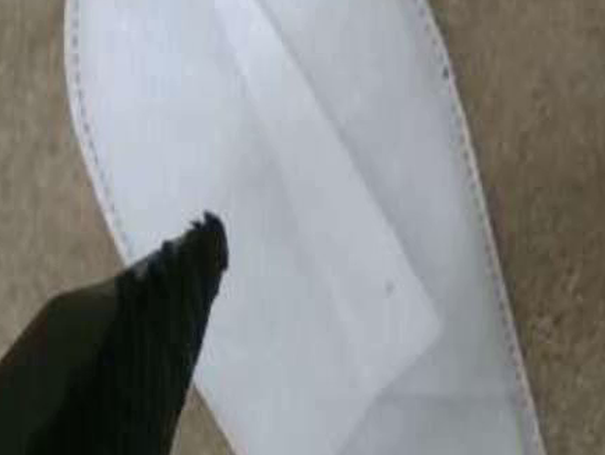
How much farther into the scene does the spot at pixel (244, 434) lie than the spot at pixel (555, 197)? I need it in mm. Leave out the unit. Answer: 38
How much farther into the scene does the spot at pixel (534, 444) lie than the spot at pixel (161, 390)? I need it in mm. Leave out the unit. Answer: 113
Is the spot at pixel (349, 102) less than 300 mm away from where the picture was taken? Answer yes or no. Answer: yes
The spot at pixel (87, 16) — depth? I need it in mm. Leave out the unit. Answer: 227
